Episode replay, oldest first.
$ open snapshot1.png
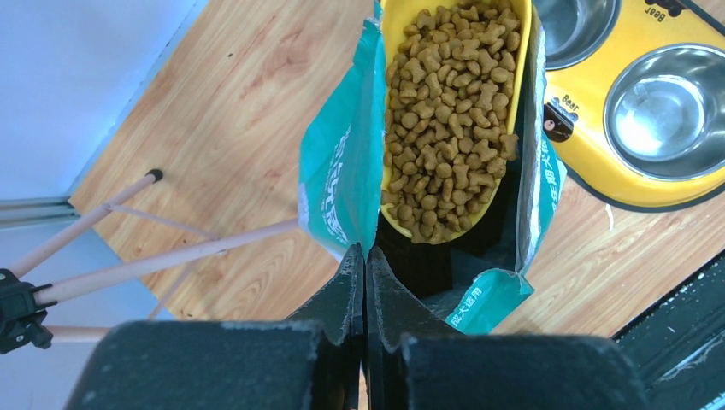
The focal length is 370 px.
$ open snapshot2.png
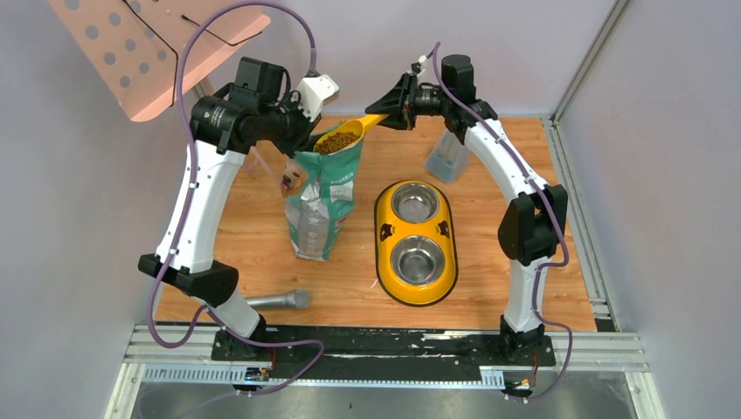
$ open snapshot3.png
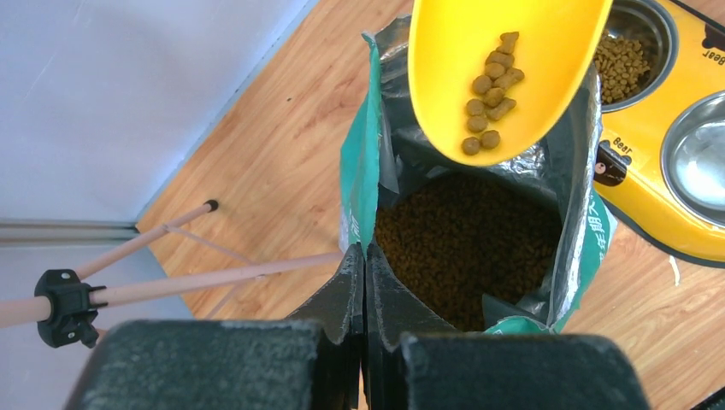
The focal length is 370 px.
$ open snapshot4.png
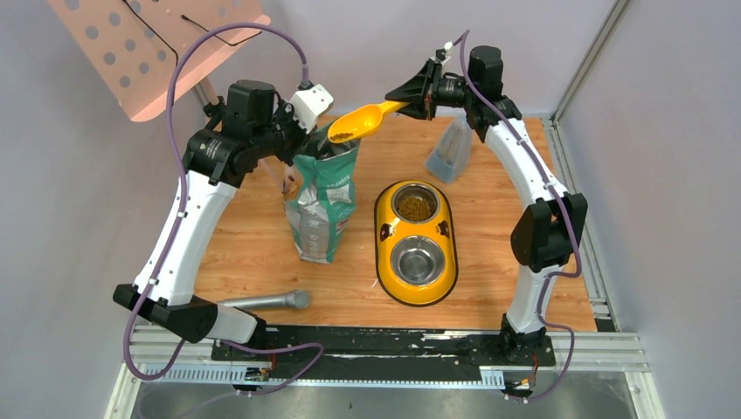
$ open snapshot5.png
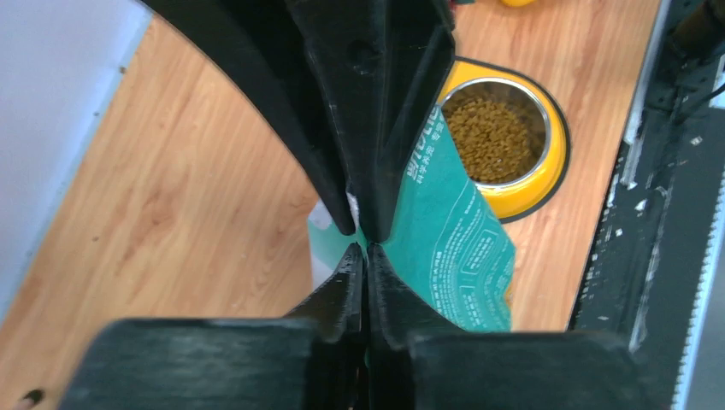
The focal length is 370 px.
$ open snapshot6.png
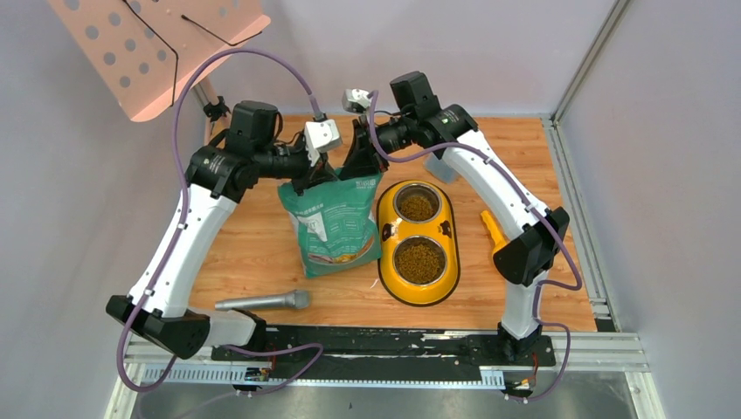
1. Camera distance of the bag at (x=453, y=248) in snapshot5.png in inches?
approximately 8.4 inches
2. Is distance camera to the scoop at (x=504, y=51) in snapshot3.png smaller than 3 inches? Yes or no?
no
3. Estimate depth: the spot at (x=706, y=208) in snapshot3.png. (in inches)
approximately 14.5 inches
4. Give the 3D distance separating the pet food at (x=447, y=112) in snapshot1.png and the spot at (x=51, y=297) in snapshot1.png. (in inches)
approximately 12.6 inches
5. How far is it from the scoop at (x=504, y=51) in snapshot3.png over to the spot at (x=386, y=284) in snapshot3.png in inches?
approximately 3.5 inches
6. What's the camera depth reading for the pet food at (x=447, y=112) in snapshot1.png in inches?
approximately 5.6 inches
